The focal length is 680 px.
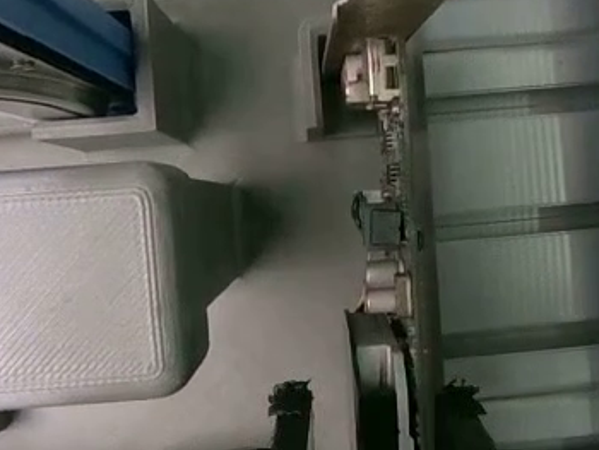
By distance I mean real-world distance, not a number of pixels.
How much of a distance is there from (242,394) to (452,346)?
0.07 metres

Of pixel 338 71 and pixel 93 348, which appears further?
pixel 338 71

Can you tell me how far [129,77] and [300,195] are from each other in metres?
0.07

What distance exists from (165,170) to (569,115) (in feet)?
0.56

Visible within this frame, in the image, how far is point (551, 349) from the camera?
22.2 cm

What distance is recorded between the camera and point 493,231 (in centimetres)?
22.1

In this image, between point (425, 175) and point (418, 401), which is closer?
point (418, 401)

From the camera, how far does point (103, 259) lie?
7.9cm

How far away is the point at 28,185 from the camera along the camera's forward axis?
8.0cm

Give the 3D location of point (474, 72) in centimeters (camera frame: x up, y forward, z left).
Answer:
(5.0, 21.8, -5.8)

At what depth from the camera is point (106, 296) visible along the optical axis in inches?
3.12

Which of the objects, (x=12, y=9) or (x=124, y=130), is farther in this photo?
(x=124, y=130)

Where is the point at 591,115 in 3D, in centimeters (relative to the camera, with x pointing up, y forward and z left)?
(3.6, 21.6, -9.6)

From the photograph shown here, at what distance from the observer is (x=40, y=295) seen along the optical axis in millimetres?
80

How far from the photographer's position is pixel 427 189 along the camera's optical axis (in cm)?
22.0

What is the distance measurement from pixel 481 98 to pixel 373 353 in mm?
109

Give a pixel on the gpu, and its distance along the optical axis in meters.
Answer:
(385, 305), 0.150 meters

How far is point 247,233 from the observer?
21.9 cm
